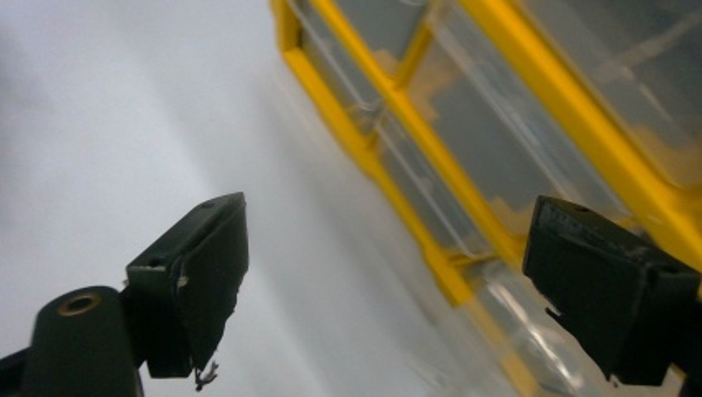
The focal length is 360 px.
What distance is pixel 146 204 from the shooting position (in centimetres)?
30.4

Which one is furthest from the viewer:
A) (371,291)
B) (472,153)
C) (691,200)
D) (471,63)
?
(371,291)

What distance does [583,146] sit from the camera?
133 mm

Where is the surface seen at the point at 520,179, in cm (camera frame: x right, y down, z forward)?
(8.8, -1.0, 18.5)

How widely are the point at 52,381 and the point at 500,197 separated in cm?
20.2

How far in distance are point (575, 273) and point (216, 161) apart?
30.1 cm

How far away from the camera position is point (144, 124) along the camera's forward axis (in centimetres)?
32.2

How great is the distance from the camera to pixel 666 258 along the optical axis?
0.064 metres

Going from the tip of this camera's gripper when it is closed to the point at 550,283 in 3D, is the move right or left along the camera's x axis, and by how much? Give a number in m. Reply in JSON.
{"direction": "right", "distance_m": 0.039}

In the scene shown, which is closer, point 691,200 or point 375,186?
point 691,200

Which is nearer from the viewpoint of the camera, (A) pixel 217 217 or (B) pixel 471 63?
(A) pixel 217 217

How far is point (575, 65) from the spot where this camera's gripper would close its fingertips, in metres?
0.092

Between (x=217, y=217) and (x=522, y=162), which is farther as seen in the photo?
(x=522, y=162)

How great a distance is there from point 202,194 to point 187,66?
12.9 cm

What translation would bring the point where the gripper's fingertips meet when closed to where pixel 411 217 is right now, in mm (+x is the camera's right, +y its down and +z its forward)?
(44, 10, 198)

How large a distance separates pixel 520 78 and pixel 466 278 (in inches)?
7.45

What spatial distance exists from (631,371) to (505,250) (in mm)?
149

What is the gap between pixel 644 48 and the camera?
0.113 meters

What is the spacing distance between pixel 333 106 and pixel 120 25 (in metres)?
0.224

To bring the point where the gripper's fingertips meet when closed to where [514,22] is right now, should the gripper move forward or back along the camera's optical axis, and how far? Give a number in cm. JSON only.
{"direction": "forward", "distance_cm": 2.0}

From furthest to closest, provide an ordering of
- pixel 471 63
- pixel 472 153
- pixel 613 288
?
pixel 472 153 → pixel 471 63 → pixel 613 288

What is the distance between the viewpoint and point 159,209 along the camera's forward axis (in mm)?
304

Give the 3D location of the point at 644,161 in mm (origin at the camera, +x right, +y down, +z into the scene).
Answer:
(104, -13, 126)

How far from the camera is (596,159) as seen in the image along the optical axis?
0.131m

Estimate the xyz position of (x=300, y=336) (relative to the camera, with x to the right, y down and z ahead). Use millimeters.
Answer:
(-41, 113, 293)

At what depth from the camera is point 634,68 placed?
118mm

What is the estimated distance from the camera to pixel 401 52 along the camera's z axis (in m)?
0.205
